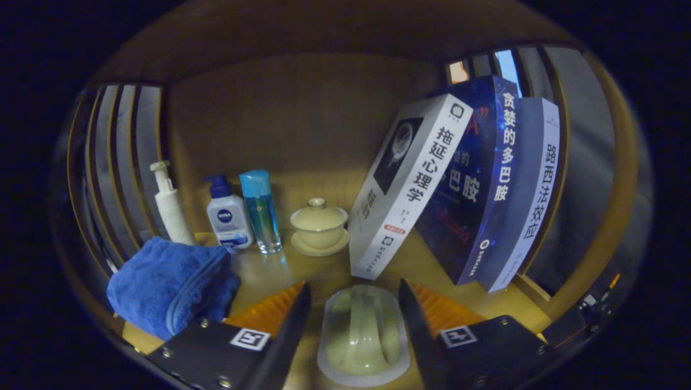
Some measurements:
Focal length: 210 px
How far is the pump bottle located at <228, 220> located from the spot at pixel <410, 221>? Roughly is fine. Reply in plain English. Straight-line distance, the pump bottle located at <228, 220> to the spot at pixel <410, 221>: 25 centimetres.
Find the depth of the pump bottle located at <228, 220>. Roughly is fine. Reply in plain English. The pump bottle located at <228, 220> is at a depth of 27 centimetres.
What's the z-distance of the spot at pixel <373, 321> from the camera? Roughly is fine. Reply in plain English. From the look of it, the spot at pixel <373, 321> is 12 centimetres from the camera.
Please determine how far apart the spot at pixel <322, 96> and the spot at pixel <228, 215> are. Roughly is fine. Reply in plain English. The spot at pixel <322, 96> and the spot at pixel <228, 215> are 25 centimetres apart.
